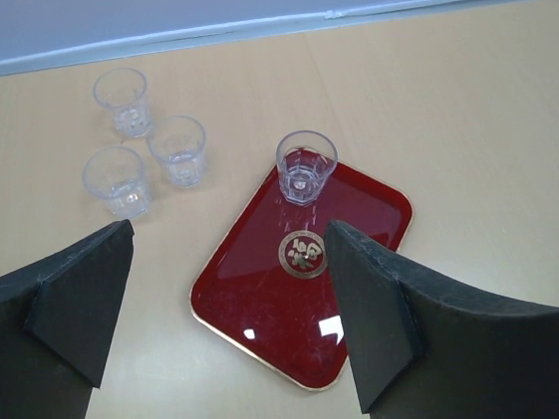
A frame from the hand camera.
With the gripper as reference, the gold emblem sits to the right.
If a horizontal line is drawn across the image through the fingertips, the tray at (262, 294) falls below it.
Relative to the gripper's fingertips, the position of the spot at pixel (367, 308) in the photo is lower.
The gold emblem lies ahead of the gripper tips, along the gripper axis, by 13 cm.
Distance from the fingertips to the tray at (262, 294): 27 cm.
